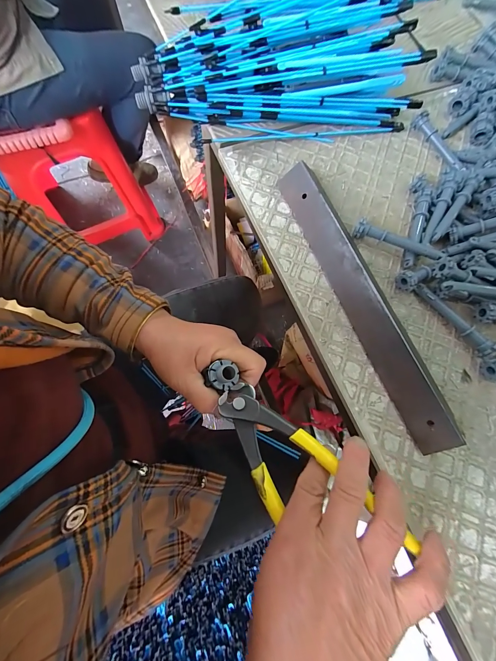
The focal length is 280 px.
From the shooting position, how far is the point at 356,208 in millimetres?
332

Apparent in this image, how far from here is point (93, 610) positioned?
0.17m

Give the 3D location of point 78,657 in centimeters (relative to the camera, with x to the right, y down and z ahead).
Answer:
(-8.9, 17.3, 15.0)

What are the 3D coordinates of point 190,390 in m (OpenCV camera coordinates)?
(-0.048, 0.050, 0.237)

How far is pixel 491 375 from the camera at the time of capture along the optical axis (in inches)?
10.76

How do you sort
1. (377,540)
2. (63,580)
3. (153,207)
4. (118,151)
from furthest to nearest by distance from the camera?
(153,207)
(118,151)
(377,540)
(63,580)

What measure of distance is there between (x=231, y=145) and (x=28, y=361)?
31.5 cm

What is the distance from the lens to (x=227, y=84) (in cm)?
30.6

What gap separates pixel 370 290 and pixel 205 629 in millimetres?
762

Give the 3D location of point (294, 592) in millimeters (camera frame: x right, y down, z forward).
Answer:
(25, 142, 155)

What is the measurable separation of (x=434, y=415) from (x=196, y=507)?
0.972 ft

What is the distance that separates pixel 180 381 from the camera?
238 mm

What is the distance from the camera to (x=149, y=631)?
0.64 metres

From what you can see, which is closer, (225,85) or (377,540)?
(377,540)

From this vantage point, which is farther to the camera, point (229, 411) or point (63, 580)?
point (229, 411)

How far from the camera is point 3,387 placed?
0.17 metres

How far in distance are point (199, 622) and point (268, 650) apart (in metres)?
0.67

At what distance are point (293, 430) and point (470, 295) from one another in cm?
23.6

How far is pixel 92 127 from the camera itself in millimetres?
742

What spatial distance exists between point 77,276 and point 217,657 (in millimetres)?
698

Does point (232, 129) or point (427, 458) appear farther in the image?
point (232, 129)

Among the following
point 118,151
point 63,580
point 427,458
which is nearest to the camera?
point 63,580

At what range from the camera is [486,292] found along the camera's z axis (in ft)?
0.92
